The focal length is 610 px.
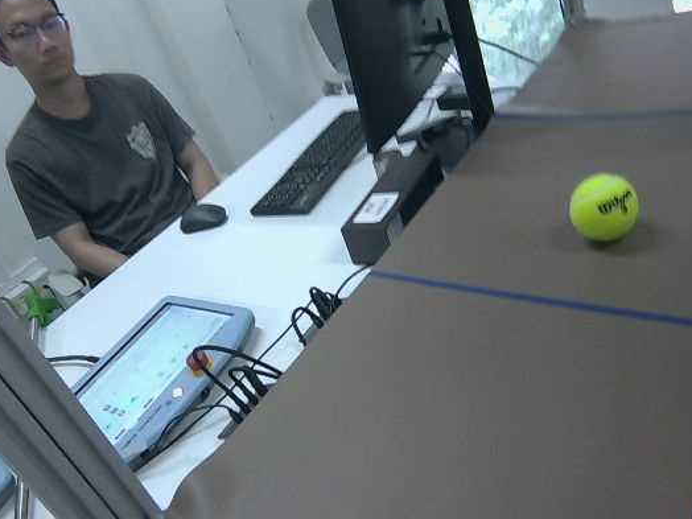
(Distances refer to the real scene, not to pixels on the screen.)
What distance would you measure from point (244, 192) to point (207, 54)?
107.2 cm

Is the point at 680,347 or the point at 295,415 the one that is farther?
the point at 295,415

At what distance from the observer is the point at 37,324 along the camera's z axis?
1.134m

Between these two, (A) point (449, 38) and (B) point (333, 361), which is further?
(A) point (449, 38)

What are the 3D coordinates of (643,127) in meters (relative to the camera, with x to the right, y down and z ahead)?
(0.402, -0.179, 0.849)

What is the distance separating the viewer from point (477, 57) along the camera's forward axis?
3.509 feet

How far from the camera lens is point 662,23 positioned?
1.096 metres

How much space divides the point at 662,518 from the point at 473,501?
129 millimetres

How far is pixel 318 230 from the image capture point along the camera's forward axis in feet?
3.636

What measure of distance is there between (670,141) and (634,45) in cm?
34.5

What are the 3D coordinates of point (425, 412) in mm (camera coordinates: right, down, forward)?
(73, 140, 563)

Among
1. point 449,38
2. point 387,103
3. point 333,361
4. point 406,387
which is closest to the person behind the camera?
point 406,387

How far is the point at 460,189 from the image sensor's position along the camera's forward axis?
2.833ft

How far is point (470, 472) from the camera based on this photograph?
500 mm

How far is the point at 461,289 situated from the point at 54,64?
114.5 cm

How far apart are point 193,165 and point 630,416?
1.418m

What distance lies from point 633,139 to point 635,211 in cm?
22.1

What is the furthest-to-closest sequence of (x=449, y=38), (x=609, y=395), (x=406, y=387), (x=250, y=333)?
1. (x=449, y=38)
2. (x=250, y=333)
3. (x=406, y=387)
4. (x=609, y=395)

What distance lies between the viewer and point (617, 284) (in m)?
0.624

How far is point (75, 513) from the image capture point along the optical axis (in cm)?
46.2

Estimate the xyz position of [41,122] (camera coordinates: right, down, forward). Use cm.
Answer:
(-73.1, -33.0, 144.6)

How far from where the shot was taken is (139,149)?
157.3cm
